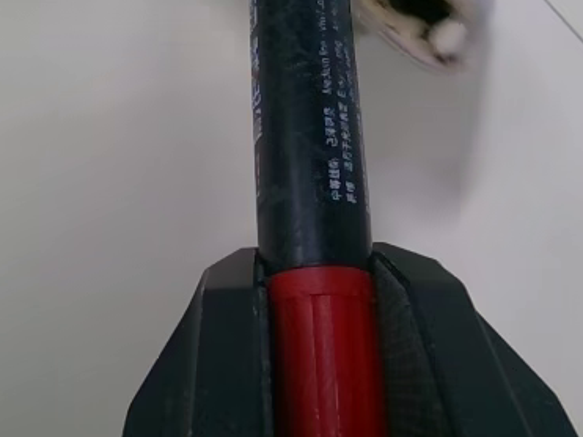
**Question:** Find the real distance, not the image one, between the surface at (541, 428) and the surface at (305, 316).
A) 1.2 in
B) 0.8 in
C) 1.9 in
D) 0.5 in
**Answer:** A

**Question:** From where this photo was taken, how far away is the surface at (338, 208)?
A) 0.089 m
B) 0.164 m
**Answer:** A

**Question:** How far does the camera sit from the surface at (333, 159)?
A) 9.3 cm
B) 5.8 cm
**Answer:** A

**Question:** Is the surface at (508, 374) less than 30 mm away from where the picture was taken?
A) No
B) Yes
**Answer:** A

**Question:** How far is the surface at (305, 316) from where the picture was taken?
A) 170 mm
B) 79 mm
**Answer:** B

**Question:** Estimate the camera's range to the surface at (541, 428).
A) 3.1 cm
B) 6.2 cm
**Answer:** B

